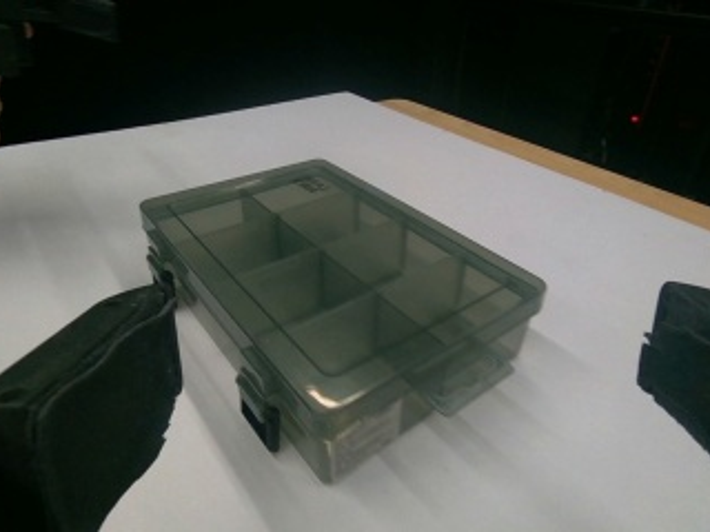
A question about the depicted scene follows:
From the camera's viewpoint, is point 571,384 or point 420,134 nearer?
point 571,384

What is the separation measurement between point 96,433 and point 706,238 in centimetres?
43.0

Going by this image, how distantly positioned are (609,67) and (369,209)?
144.7 cm

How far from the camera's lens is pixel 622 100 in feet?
5.613

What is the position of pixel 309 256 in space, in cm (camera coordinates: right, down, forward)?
(-2.4, -0.5, 25.8)

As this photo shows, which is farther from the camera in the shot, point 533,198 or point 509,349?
point 533,198

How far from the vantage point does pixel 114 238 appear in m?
0.348

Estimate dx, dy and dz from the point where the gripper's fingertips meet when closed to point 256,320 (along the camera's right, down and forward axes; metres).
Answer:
(-0.054, 0.017, 0.094)

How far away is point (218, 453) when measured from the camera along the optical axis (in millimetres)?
203

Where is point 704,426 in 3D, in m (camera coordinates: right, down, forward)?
(0.050, 0.023, 0.067)

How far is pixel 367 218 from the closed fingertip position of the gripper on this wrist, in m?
0.216

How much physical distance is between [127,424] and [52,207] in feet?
1.254

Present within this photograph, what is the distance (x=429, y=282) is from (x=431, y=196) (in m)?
0.192

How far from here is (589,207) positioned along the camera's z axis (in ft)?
1.318

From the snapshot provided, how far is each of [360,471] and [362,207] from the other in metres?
0.177

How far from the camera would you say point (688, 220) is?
1.381 ft

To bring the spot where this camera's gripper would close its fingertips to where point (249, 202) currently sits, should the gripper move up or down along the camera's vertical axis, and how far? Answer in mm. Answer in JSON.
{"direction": "up", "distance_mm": 48}

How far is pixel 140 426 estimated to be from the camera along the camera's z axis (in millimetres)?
73

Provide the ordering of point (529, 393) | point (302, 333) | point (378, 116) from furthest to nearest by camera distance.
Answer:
point (378, 116)
point (529, 393)
point (302, 333)

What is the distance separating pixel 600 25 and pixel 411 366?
1.487 meters

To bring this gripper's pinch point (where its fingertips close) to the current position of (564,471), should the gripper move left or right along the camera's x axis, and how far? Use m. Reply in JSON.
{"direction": "right", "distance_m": 0.076}

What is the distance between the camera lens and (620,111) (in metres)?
1.744

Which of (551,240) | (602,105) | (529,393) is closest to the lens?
(529,393)

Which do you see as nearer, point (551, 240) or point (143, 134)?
point (551, 240)

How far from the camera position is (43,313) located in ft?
0.909

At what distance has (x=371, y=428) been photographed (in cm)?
19.0

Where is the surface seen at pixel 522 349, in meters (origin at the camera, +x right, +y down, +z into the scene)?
(0.091, 0.045, 0.259)
